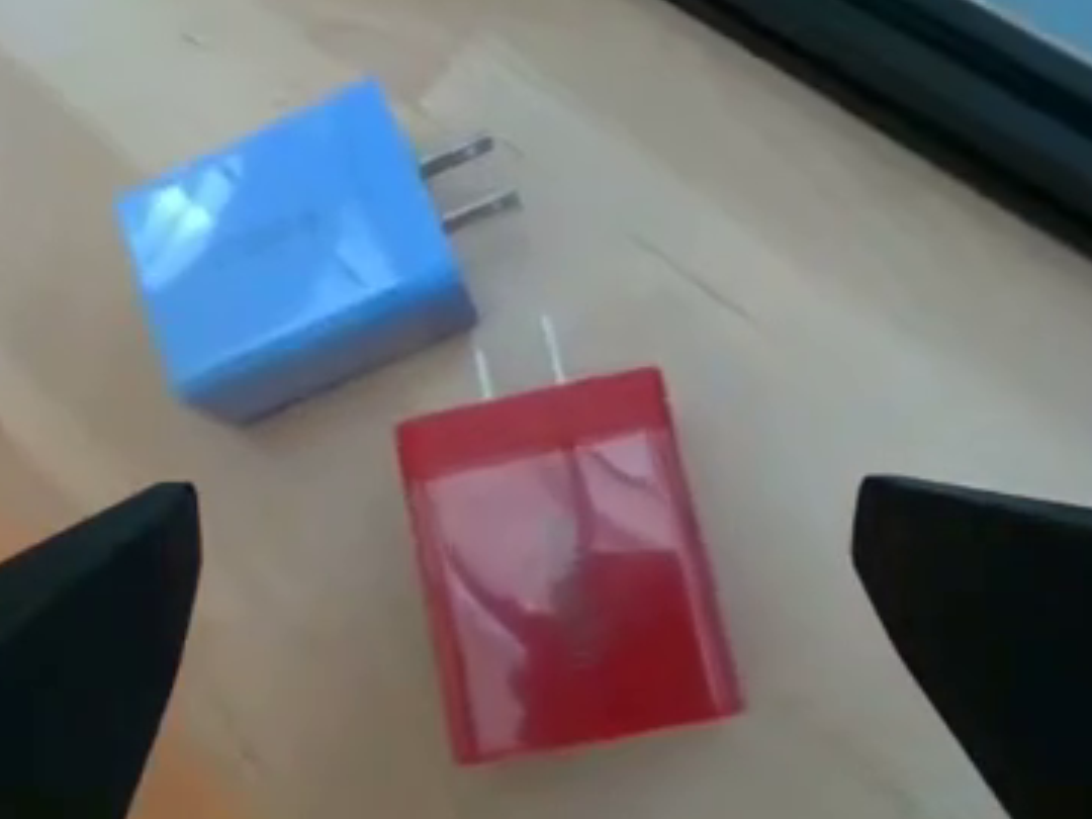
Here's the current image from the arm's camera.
Q: distance from camera to the blue plug block near x=292, y=250? Give it in cm.
A: 17.8 cm
Q: Quick check: width of the red plug block near x=565, y=559? Give it in cm.
A: 4.4 cm
Q: Can you tell how far the red plug block near x=565, y=559 is from the camera? Give it in cm.
A: 15.5 cm
